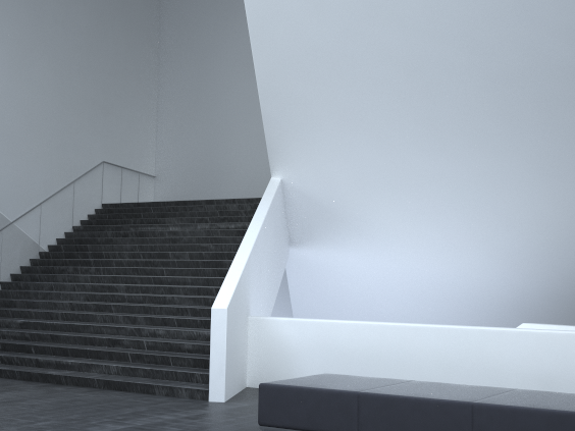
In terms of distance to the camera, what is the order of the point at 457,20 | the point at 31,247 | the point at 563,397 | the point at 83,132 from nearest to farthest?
the point at 563,397, the point at 457,20, the point at 31,247, the point at 83,132

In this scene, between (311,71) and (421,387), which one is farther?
(311,71)

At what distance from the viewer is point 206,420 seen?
10631mm

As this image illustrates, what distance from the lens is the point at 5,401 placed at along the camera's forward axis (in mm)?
11722

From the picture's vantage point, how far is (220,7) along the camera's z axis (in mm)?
25806

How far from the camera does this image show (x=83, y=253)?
19563 millimetres

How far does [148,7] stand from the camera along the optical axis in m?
26.1

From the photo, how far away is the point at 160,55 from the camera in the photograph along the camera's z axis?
26.8m

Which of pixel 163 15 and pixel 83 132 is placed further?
pixel 163 15

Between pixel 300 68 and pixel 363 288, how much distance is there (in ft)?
20.2

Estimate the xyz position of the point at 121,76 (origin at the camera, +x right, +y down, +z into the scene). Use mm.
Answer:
(-4509, -3774, 24379)

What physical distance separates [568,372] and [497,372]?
36.4 inches

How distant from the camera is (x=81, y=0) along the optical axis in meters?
22.1

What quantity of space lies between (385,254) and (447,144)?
156 inches

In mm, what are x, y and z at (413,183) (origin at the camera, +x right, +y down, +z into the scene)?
(2225, -563, 16056)

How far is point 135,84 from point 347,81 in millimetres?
11646

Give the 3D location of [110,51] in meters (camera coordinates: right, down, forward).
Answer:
(-4.69, -4.35, 23.70)

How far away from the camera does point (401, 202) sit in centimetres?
1665

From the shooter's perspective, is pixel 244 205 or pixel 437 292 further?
pixel 244 205

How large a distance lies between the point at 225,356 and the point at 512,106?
557 cm

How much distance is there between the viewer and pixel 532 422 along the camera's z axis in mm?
8078

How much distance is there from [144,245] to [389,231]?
527cm

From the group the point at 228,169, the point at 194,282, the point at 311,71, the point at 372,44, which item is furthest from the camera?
the point at 228,169
